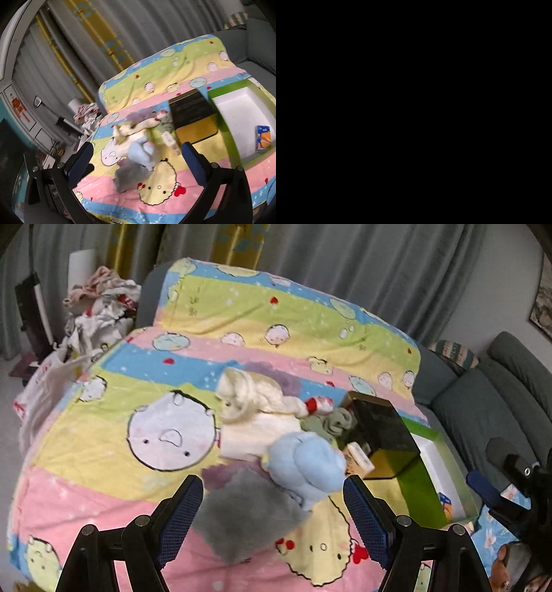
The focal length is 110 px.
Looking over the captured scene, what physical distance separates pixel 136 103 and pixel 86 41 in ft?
3.10

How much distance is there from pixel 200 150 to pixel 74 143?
2218 mm

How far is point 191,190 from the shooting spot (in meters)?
0.18

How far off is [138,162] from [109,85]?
64.6 centimetres

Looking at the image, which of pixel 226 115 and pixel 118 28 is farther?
pixel 118 28

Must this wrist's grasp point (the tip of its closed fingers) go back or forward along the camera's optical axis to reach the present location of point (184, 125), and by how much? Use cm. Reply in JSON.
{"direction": "forward", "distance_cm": 11.6}

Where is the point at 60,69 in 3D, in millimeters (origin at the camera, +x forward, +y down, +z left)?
(1048, -586, 1059)

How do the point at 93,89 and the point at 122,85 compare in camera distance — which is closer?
the point at 122,85

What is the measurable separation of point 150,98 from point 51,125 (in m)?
2.06

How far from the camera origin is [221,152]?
0.20m

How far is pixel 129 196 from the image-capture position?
9.40 inches

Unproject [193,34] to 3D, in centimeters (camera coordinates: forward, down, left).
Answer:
(77.1, -81.6, -57.6)

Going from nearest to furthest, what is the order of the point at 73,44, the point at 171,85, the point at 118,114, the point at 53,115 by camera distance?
the point at 171,85
the point at 118,114
the point at 73,44
the point at 53,115

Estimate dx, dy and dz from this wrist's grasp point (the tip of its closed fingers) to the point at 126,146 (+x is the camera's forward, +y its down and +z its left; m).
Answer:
(0.235, 0.083, 0.045)

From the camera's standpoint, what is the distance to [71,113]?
145.2 centimetres

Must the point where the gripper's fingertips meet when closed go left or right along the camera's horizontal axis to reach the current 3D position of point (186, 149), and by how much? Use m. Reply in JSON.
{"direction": "right", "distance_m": 0.049}

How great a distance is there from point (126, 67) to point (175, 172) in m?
1.05

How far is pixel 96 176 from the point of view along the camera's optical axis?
14.91 inches

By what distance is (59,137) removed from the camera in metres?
1.78

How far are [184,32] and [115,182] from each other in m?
1.27

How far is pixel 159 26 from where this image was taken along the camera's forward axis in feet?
2.50

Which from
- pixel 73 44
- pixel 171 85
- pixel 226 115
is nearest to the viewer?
pixel 226 115

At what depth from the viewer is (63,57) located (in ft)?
3.03

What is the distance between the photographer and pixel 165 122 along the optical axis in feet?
1.10

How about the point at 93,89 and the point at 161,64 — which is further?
the point at 93,89

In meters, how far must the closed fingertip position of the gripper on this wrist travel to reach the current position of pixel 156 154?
0.17

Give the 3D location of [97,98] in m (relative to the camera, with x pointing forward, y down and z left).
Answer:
(0.818, -0.121, 0.338)
